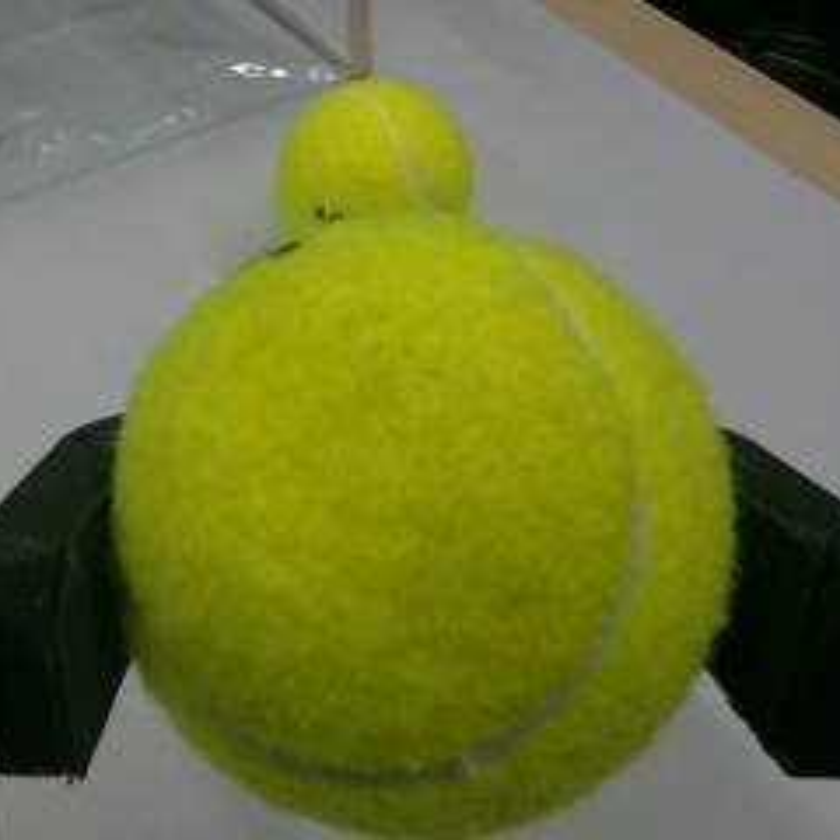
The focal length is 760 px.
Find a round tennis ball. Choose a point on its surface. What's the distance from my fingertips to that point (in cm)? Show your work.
Where the fingertips would meet: pixel (394, 463), depth ≈ 11.2 cm
Round tennis ball: pixel (425, 498), depth ≈ 6.3 cm
Ahead = object depth − fingertip depth = 6.3 − 11.2 = -4.9 cm
Right of the fingertips ≈ -0.1 cm
Down from the fingertips ≈ 0.0 cm
Distance = √(ahead² + right² + down²) = √((-4.9)² + (-0.1)² + 0.0²) = 4.9 cm
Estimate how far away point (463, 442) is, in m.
0.063
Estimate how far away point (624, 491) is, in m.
0.064
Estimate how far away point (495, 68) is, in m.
0.363
